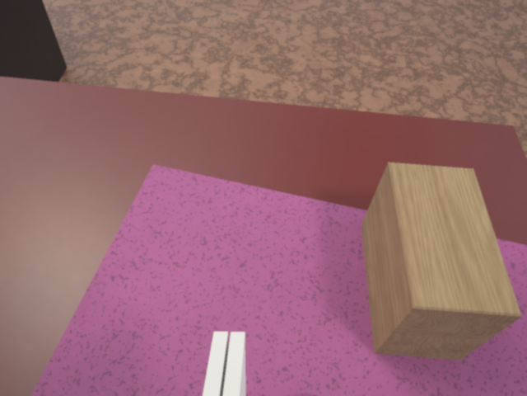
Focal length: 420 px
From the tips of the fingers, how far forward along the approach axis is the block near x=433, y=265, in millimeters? about 87 millimeters
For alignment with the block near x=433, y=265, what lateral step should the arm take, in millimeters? right by 89 millimeters
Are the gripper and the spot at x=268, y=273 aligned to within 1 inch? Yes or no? no
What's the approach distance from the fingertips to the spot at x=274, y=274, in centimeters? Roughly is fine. about 14 centimeters
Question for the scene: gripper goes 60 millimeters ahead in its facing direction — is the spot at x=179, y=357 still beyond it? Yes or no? yes
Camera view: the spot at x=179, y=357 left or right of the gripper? left
